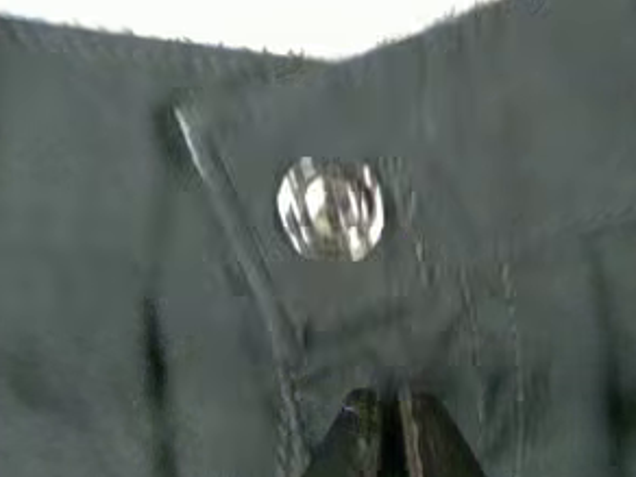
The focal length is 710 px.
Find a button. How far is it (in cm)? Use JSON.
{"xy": [329, 205], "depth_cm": 11.6}
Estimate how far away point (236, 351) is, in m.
0.117
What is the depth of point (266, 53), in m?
0.117
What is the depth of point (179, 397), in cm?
11.7
